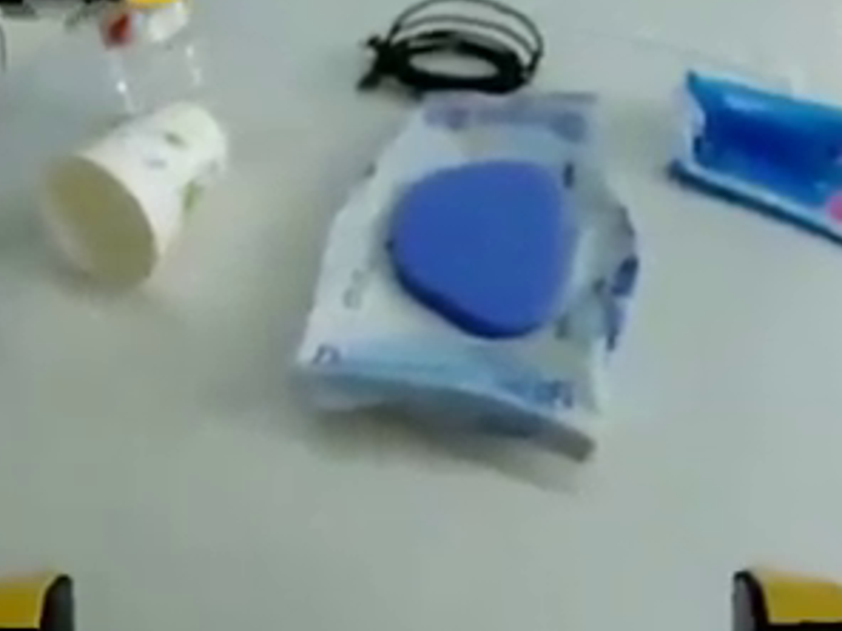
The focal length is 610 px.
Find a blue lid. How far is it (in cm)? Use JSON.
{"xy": [485, 262], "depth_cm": 24.1}
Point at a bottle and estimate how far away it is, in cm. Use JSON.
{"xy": [140, 44], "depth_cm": 32.2}
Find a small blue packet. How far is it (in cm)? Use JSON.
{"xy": [780, 149], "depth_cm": 27.8}
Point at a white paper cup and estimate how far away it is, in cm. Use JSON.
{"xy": [129, 191], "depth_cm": 22.5}
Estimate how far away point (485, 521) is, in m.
0.180
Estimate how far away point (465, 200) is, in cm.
26.7
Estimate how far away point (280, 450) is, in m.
0.203
